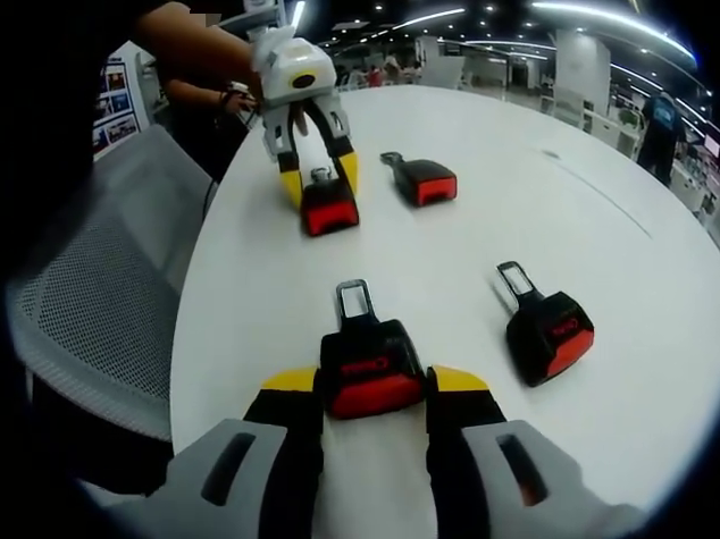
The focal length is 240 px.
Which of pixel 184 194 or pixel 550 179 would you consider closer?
pixel 550 179

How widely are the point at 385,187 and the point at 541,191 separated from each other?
0.225 metres

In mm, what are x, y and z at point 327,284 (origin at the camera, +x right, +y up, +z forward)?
(-26, -12, 189)

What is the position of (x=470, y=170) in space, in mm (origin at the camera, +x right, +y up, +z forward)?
(160, 144, 302)

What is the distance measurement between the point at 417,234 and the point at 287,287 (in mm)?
125

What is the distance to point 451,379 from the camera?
92mm

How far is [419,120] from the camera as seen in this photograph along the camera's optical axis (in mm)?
505

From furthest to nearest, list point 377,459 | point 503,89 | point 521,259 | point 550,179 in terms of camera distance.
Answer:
1. point 503,89
2. point 550,179
3. point 521,259
4. point 377,459

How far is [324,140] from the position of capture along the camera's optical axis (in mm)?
244

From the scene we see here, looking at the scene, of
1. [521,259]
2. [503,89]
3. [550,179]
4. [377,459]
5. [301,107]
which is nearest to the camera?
[377,459]

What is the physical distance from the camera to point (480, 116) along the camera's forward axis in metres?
0.517

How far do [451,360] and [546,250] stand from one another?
154 mm

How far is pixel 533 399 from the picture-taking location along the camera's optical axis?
0.101 meters

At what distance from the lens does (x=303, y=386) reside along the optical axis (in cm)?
8.8

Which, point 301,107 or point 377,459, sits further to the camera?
point 301,107

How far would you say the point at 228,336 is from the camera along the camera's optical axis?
0.538ft

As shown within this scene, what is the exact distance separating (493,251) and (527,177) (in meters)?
0.207

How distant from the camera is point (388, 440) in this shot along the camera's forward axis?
0.105 metres

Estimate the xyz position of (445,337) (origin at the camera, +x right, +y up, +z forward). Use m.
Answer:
(0.055, -0.044, 0.144)

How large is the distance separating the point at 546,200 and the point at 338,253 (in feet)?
0.914

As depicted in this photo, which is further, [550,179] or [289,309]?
[550,179]

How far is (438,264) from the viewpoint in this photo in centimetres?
18.8

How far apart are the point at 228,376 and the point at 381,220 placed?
195mm
